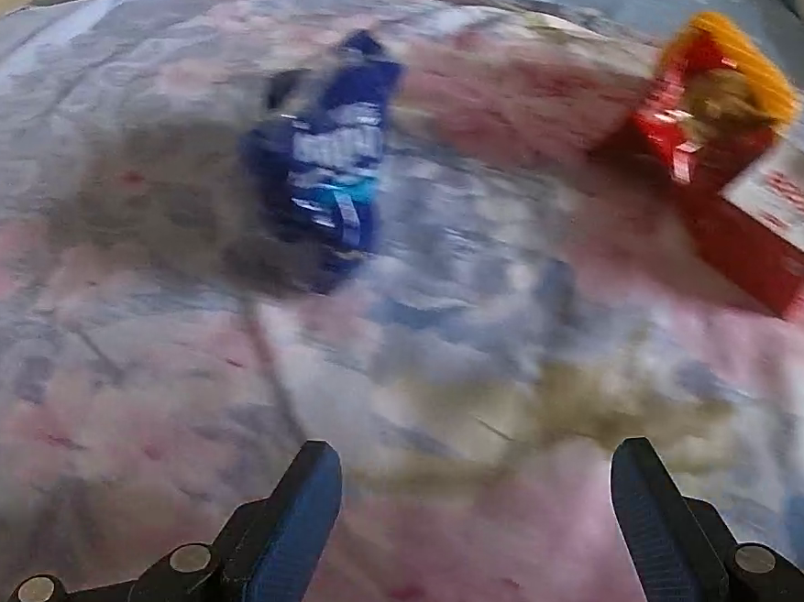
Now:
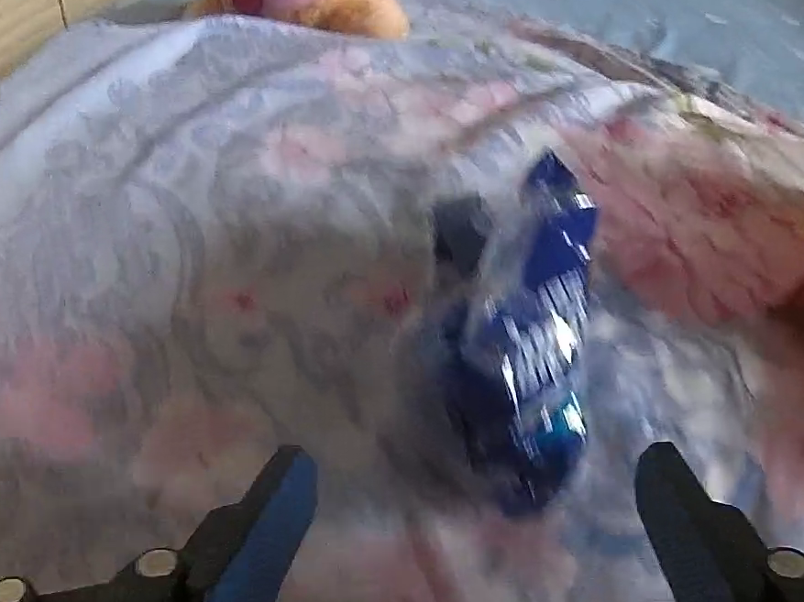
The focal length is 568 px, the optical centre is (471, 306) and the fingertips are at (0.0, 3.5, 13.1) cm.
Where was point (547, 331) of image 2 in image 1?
[334, 132]
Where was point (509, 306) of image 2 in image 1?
[303, 116]
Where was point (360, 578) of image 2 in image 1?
[198, 346]
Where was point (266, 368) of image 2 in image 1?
[146, 218]
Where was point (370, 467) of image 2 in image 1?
[216, 270]
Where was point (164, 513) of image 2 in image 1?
[59, 324]
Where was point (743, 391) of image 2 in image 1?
[554, 212]
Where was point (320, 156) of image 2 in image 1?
[203, 76]
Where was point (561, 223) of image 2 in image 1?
[365, 71]
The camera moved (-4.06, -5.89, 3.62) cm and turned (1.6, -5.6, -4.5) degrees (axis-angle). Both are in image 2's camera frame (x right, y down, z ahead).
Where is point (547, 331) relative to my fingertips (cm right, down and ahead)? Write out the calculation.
Same point in image 1: (334, 132)
Lens distortion: small
With the camera's turn undone = (334, 132) rotated by (-1.6, 5.6, 4.5) degrees = (405, 144)
Disparity in y = 144 - 331 = -187 px
Pixels from centre = 144 - 306 = -162 px
Depth = (focal length × move down - pixels from centre × move ahead) / disparity = (568 × (-5.89) - (-162) × 3.62) / (-187) = (-3345.52 - (-586.44)) / (-187) = -2759.08 / (-187) = 14.8 cm
Right of the camera = (x - centre x) × depth / focal length = (547 - 471) × 14.8 / 568 = 2.0 cm
Down from the camera = (y - centre y) × depth / focal length = (331 - 306) × 14.8 / 568 = 0.7 cm
From the fingertips = (right, down, depth) - fingertips = (2.0, 0.7, 14.8) - (0.0, 3.5, 13.1) = (2.0, -2.8, 1.7) cm
Between the fingers? no
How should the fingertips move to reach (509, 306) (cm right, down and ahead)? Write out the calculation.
Same point in image 1: (303, 116)
Lens distortion: too large to triangulate
Depth ≈ 13.7 cm
Right of the camera = (x - centre x) × depth / focal length = (509 - 471) × 13.7 / 568 = 0.9 cm
Down from the camera = (y - centre y) × depth / focal length = (306 - 306) × 13.7 / 568 = 0.0 cm
From the fingertips = (right, down, depth) - fingertips = (0.9, 0.0, 13.7) - (0.0, 3.5, 13.1) = (0.9, -3.5, 0.6) cm
Between the fingers? no
